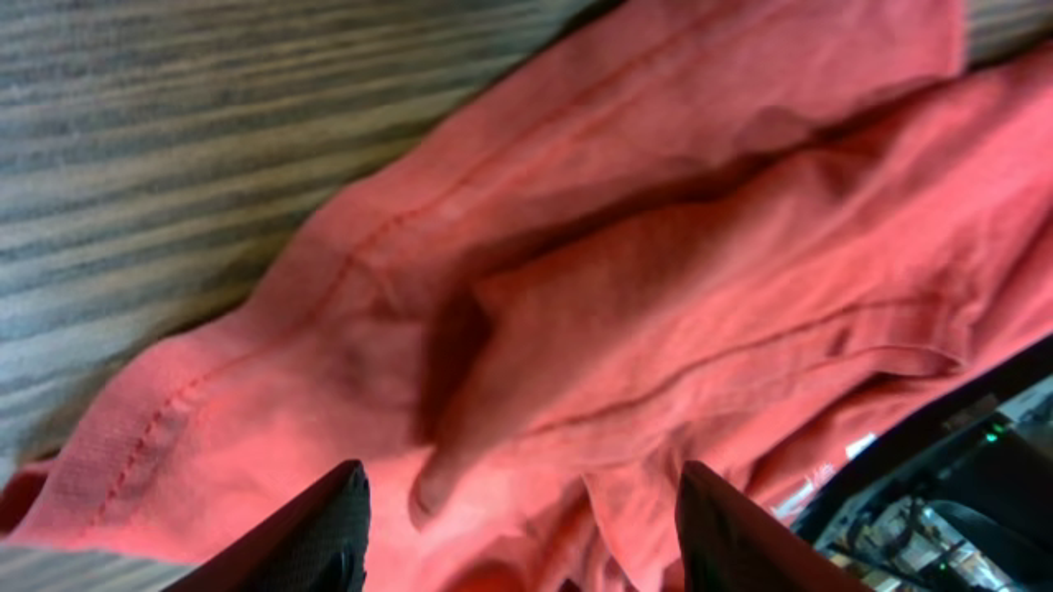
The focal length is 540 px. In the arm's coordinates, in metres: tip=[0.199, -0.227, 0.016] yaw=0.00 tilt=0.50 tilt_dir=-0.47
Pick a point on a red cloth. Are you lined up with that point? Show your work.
Red cloth: at (576, 306)
Where the gripper would land: (487, 420)
Offset right in the image ≈ 0.019 m
Offset up in the image ≈ 0.022 m
Image right, in the arm's axes = (cos(yaw), sin(yaw)) = (cos(0.00), sin(0.00)) = (1.000, 0.000)
Image up, in the arm's axes = (-sin(yaw), cos(yaw)) = (0.000, 1.000)
Move = offset right × image right + offset up × image up = 0.019 × (1.000, 0.000) + 0.022 × (0.000, 1.000) = (0.019, 0.022) m
New position = tip + move = (0.199, -0.227) + (0.019, 0.022) = (0.218, -0.205) m
Length of the move = √(0.019² + 0.022²) = 0.029 m
Lined up (within 0.02 m)? 0.029 ≥ 0.02, so no
